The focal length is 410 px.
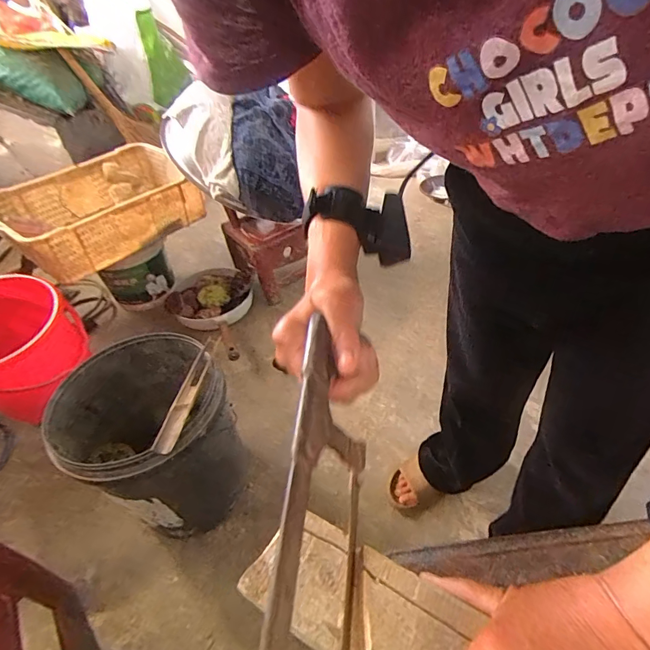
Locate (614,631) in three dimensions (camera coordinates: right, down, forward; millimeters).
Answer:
(144, 152, 192)

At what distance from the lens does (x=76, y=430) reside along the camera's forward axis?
825mm

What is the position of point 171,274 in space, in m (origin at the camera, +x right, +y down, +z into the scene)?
(-0.536, -0.179, 1.512)

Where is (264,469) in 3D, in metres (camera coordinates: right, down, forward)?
(-0.146, 0.358, 1.028)

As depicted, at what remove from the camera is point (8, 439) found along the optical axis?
115.5 centimetres

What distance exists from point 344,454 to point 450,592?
105 mm

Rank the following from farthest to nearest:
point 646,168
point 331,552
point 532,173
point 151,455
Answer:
1. point 151,455
2. point 331,552
3. point 532,173
4. point 646,168

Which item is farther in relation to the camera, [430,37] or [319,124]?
[319,124]

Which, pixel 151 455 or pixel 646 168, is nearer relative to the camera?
pixel 646 168

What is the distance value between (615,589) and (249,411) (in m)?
0.976

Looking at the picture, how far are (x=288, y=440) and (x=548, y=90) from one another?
1.020 meters

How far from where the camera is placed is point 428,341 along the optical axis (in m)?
1.236

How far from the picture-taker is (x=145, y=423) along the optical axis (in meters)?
0.960

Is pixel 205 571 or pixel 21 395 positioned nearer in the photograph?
pixel 205 571

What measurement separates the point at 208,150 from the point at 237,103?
6.94 inches

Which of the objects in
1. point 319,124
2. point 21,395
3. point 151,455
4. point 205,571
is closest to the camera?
point 319,124

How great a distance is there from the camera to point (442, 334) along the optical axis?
4.116 ft

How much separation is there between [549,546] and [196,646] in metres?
0.783

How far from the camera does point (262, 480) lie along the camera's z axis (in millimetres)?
1013

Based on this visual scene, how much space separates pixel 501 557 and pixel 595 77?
29.3 centimetres

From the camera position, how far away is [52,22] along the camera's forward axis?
1837 millimetres

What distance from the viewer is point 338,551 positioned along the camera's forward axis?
26.3 cm

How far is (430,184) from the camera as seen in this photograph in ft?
6.201
